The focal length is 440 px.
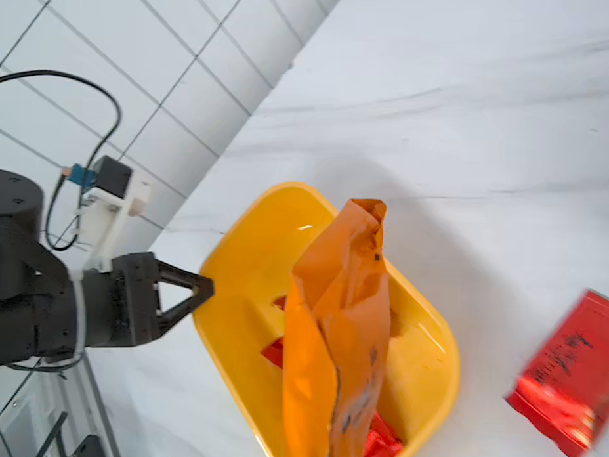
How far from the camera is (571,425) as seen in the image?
0.28 meters

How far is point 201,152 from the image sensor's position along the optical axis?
28.19 inches

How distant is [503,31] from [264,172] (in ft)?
1.08

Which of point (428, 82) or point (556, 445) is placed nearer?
point (556, 445)

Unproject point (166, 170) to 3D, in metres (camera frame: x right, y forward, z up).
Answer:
(-0.214, 0.699, 0.083)

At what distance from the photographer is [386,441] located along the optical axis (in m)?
0.34

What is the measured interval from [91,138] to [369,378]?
62.2 cm

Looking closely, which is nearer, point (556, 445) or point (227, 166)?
point (556, 445)

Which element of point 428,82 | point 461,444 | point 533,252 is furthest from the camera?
point 428,82

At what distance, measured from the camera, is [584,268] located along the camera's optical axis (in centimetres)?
33.4

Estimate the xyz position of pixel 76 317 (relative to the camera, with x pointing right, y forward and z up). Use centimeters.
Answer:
(-15.8, 31.2, -5.8)

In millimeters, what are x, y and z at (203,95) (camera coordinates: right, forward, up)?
(-152, 681, 187)

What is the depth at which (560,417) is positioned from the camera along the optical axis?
286mm

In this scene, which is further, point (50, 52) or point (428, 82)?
point (50, 52)

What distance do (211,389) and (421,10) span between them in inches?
19.97

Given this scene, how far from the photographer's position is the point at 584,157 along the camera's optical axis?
373 millimetres

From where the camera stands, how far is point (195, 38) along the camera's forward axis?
639mm

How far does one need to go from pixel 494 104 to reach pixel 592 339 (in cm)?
24.2

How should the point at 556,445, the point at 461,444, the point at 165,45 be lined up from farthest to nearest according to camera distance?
the point at 165,45 → the point at 461,444 → the point at 556,445

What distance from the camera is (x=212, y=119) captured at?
703 millimetres

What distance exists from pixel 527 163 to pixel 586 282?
0.12 meters

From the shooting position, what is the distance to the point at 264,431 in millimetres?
348

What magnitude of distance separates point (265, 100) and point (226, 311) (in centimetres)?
34.8
